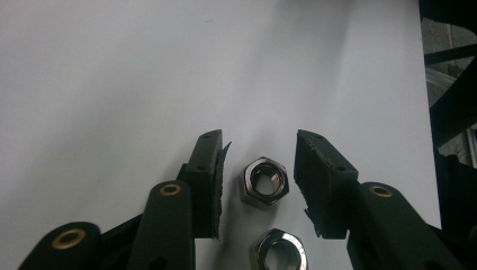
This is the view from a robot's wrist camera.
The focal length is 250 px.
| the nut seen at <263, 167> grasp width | 2.3 cm |
